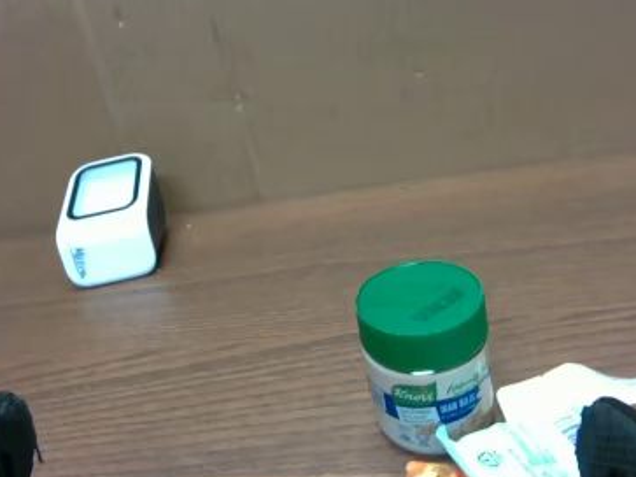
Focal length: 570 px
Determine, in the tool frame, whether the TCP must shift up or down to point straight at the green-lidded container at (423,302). down
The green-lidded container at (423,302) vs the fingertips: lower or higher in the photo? higher
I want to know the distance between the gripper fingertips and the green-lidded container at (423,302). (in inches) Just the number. 7.7
